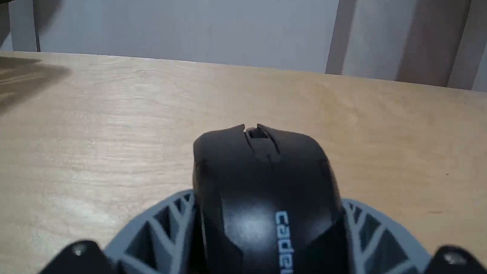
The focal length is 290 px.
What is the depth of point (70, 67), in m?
0.30
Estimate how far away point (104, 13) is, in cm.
122.4
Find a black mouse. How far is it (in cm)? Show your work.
Location: (264, 184)
Edge pixels: (204, 249), (344, 225)
Size in pixels = sqrt((344 - 204)^2 + (249 - 225)^2) = 142 px
Actual size ≈ 4.7 cm
Depth = focal length * actual size / size in pixels = 290 * 4.7 / 142 = 9.6 cm
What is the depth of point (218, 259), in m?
0.09
